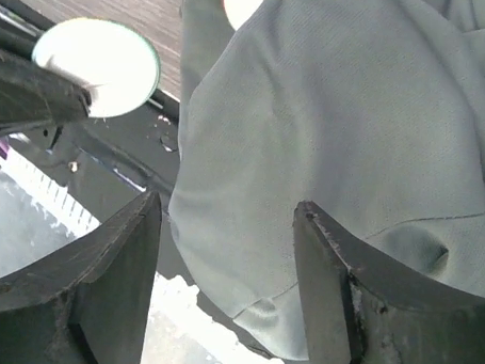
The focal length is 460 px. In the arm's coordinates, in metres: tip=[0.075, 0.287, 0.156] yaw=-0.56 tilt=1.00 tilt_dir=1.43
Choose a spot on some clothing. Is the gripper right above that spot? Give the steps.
Clothing: at (376, 81)
Spot straight below the gripper: (355, 187)
Error right in the image ≈ 0.033 m
Error up in the image ≈ 0.047 m
Image right, in the arm's axes = (cos(yaw), sin(yaw)) = (cos(-0.56), sin(-0.56)) = (0.847, -0.531)
Image up, in the arm's axes = (-sin(yaw), cos(yaw)) = (0.531, 0.847)
Move = error right × image right + error up × image up = 0.033 × (0.847, -0.531) + 0.047 × (0.531, 0.847) = (0.053, 0.022) m
New position = tip + move = (0.075, 0.287) + (0.053, 0.022) = (0.128, 0.309) m
Length of the move = √(0.053² + 0.022²) = 0.057 m
Lined up (within 0.02 m)? 0.057 ≥ 0.02, so no
